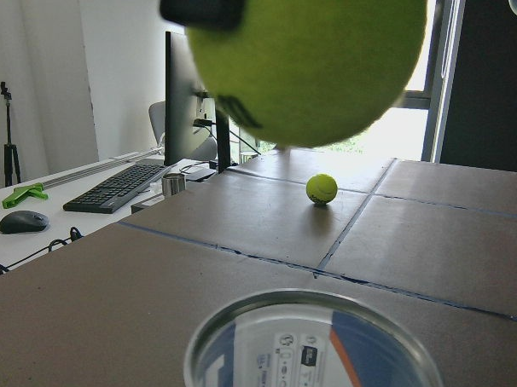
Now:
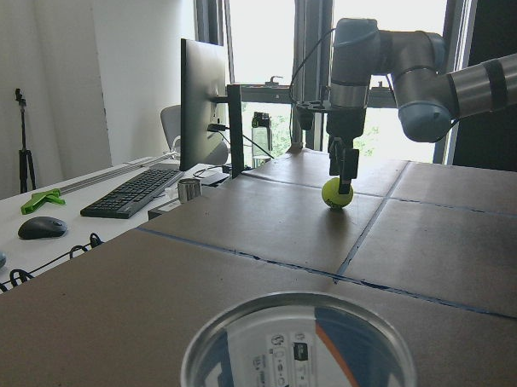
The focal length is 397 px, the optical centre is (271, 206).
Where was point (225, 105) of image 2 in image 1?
[212, 100]
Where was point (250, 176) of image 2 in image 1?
[235, 172]
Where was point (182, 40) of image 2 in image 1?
[167, 33]
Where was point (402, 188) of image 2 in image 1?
[386, 185]
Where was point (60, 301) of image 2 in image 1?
[35, 295]
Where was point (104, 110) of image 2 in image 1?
[91, 104]
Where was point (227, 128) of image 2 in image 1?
[213, 123]
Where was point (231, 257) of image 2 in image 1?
[212, 251]
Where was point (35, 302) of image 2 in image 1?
[10, 295]
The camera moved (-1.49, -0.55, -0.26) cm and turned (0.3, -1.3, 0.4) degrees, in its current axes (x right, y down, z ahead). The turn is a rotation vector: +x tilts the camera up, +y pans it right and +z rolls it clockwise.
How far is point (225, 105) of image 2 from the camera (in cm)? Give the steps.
Match in image 1: (212, 100)
Lens distortion: small
Without the rotation = (212, 100) rotated by (-0.3, 1.3, -0.4) degrees = (221, 103)
Disparity in x = 221 - 225 = -4 px, too small to triangulate
Estimated depth ≈ 134.6 cm
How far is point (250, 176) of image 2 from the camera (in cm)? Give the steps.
Match in image 1: (235, 172)
Lens distortion: small
Without the rotation = (235, 172) rotated by (-0.3, 1.3, -0.4) degrees = (244, 174)
Disparity in x = 244 - 250 = -6 px, too small to triangulate
Estimated depth ≈ 109.6 cm
